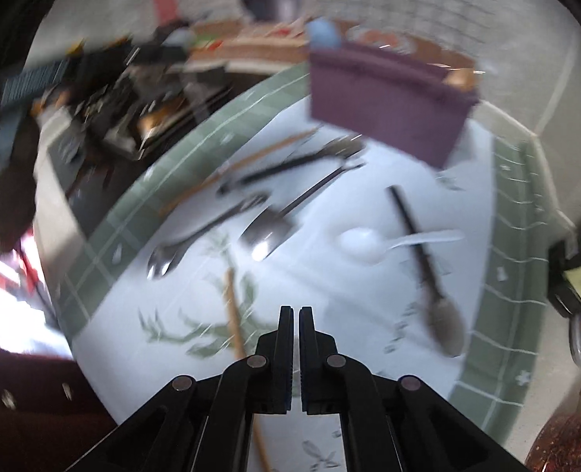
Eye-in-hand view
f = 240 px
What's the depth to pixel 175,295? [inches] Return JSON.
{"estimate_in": 7.2}
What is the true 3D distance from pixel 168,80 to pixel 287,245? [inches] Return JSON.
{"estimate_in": 18.0}
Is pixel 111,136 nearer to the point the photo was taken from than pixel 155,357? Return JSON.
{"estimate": false}
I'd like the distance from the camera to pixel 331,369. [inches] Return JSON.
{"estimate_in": 2.7}
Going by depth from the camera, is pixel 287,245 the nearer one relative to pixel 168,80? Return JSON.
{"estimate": true}
